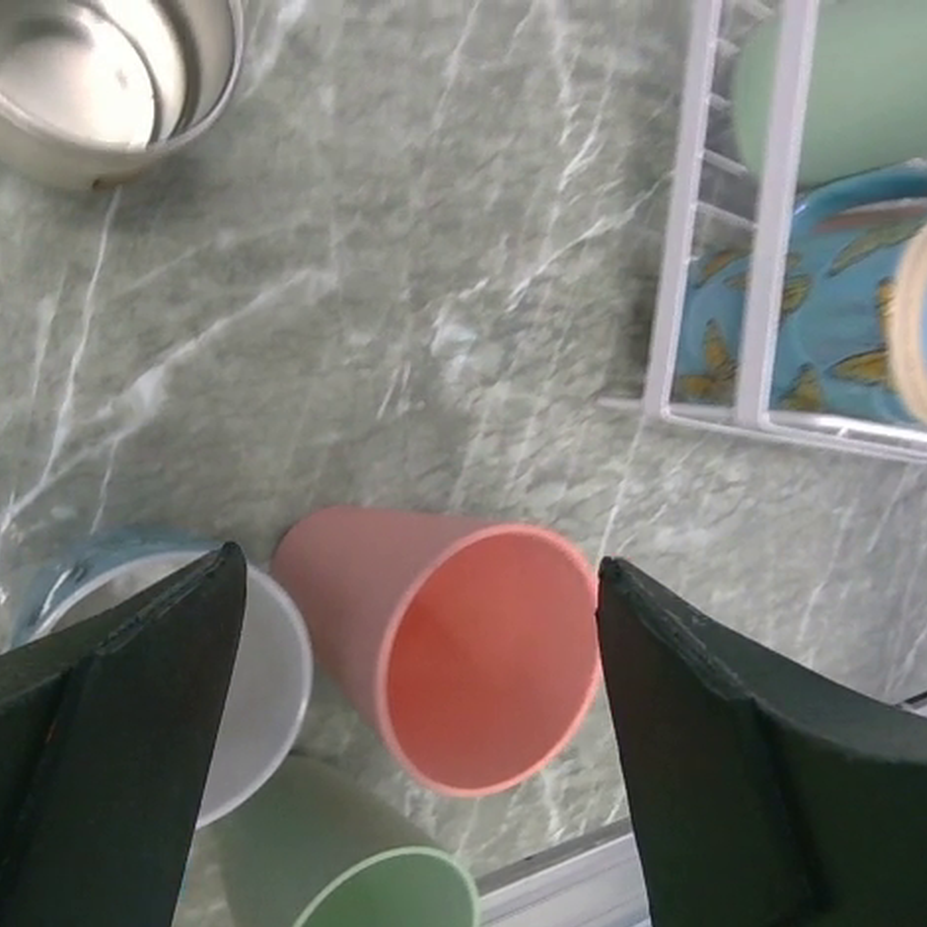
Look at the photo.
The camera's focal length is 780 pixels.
### distance from fingertips to the green cup at 324,868, in centimeters?
15.3 cm

